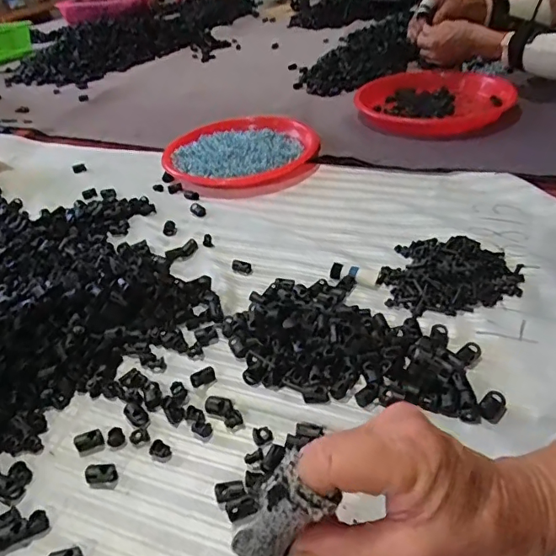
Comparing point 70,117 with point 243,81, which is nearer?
point 70,117

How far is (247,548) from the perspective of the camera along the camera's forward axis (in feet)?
0.71

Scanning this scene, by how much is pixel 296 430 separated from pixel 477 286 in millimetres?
216

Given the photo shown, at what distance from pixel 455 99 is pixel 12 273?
642 millimetres

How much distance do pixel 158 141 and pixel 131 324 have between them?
1.709 ft

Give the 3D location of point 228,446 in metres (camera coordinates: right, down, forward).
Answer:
(-0.036, 0.124, 0.370)

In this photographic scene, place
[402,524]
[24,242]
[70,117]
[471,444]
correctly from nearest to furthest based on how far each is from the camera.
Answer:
[402,524] < [471,444] < [24,242] < [70,117]

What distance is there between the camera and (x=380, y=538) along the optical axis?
212 millimetres

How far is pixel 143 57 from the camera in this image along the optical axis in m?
1.14

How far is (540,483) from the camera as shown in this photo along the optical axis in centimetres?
23.3

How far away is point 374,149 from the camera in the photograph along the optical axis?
0.73 meters

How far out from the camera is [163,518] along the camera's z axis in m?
0.33

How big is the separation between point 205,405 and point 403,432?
0.21 meters

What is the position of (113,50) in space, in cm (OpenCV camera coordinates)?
(-36.9, -50.8, 112.6)

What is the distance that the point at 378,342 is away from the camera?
0.41 metres

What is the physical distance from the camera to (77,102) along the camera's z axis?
98.7 centimetres

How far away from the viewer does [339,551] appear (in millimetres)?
216

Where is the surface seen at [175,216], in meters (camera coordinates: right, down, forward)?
(-0.129, -0.078, 0.635)

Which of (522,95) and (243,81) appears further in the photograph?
(243,81)

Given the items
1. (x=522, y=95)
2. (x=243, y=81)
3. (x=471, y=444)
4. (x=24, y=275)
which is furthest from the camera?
(x=243, y=81)

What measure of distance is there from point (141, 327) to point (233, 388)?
11.1 cm

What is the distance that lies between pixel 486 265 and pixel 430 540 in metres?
0.32
